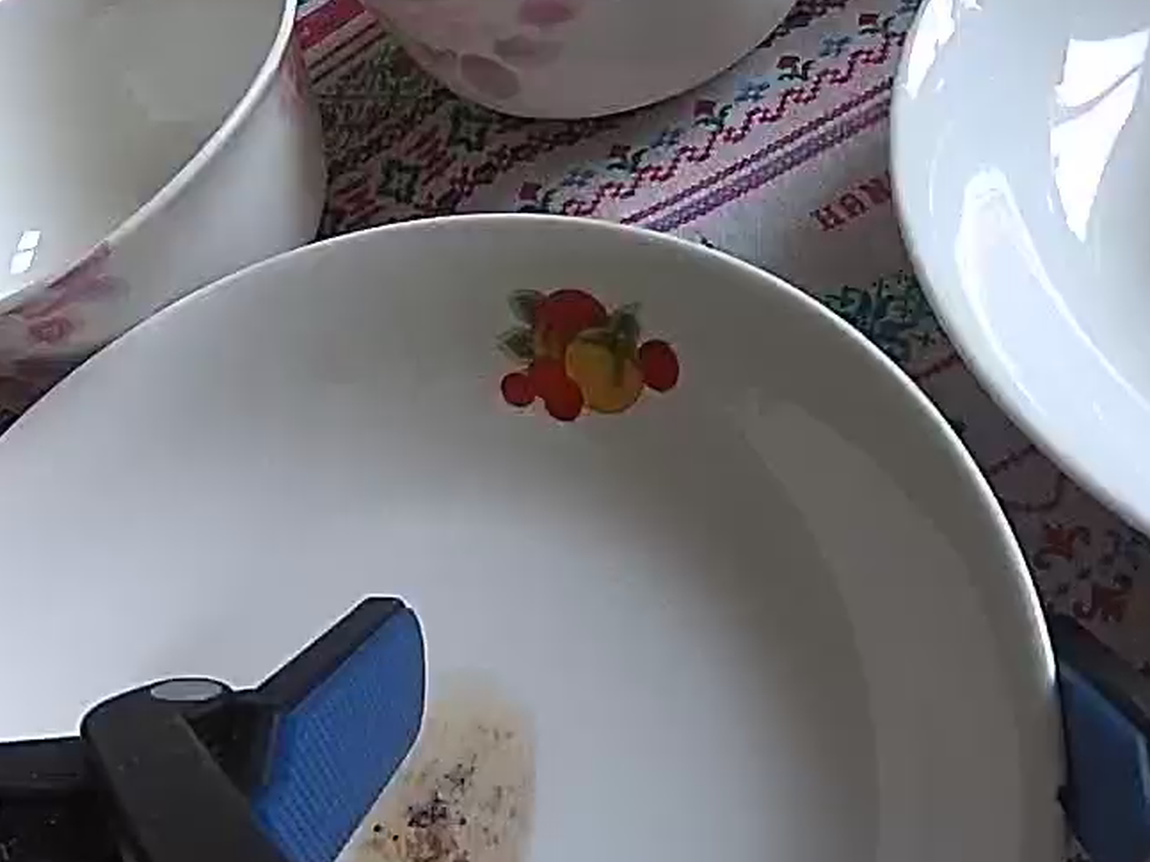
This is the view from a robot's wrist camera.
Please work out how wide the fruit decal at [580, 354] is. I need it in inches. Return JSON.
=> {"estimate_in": 0.6}
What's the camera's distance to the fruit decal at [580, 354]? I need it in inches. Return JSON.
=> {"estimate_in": 7.0}
